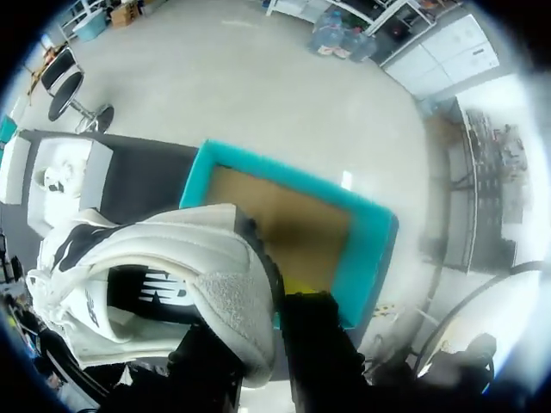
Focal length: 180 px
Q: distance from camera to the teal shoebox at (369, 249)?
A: Its depth is about 37.3 centimeters.
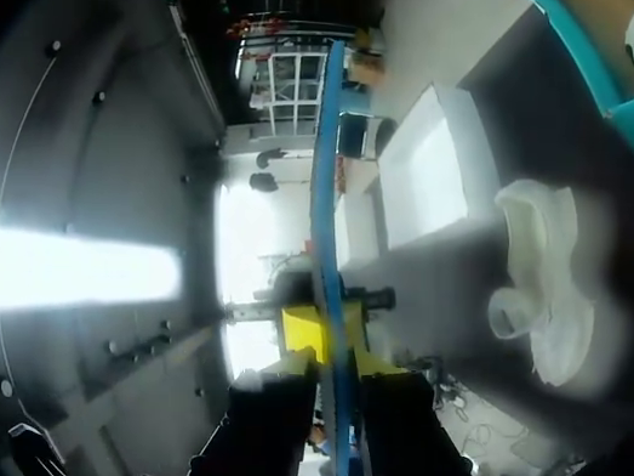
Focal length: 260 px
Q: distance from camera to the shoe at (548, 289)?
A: Its depth is about 19.6 centimeters.
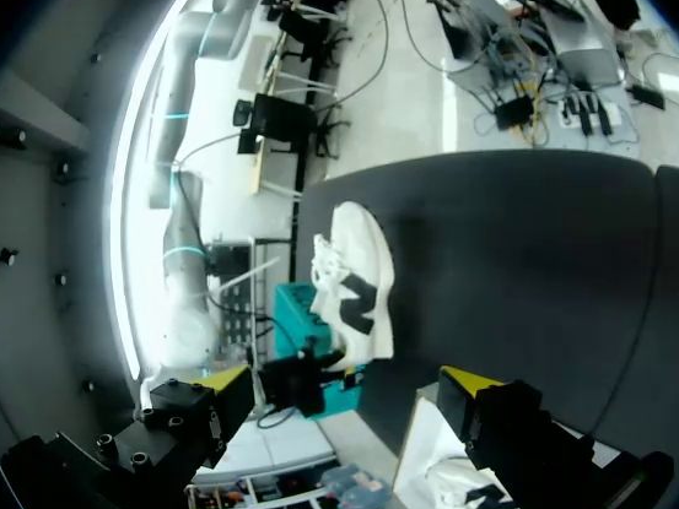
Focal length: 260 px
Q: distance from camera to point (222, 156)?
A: Its depth is about 286.8 centimeters.
